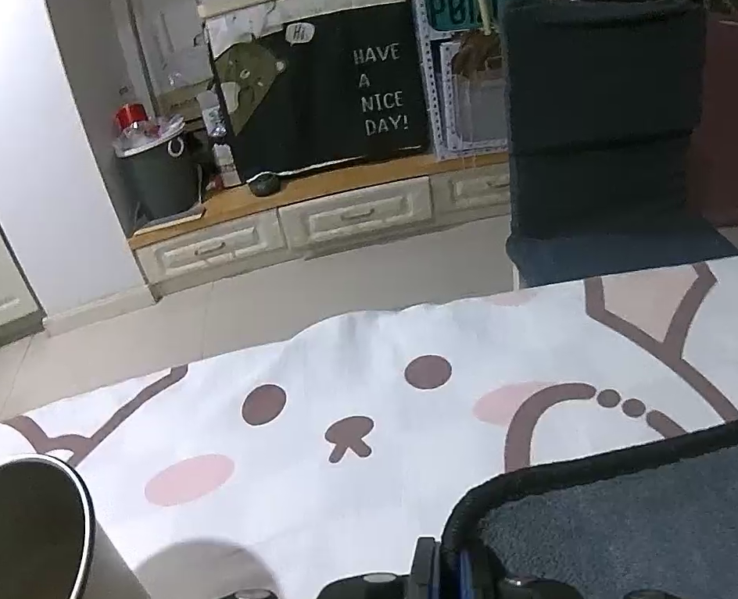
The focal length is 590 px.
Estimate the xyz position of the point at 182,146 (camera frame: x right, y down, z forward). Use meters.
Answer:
(-0.620, -0.524, 1.835)

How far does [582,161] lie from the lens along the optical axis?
0.939 m

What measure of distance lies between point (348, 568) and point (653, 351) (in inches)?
7.69

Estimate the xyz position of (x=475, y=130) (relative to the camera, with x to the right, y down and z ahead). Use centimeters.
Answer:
(32.0, -54.7, 178.5)

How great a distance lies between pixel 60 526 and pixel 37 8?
69.82 inches

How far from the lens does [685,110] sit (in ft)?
2.962

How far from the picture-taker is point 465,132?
5.870 feet

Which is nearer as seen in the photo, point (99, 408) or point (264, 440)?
point (264, 440)

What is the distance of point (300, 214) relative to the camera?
73.52 inches

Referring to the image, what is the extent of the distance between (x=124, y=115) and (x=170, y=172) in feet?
0.931

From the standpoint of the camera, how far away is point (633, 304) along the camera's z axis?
0.320 m

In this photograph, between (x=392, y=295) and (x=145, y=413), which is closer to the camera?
(x=145, y=413)

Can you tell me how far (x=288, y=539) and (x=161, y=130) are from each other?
6.000 ft

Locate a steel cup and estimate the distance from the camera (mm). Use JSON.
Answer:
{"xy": [6, 573], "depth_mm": 161}

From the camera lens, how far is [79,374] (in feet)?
5.680

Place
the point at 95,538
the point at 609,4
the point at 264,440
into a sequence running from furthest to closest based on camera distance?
the point at 609,4, the point at 264,440, the point at 95,538

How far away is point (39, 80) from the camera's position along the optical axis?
1.489m

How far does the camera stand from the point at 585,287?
0.341 m

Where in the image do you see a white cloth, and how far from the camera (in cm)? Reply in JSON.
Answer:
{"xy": [374, 409], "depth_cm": 28.8}
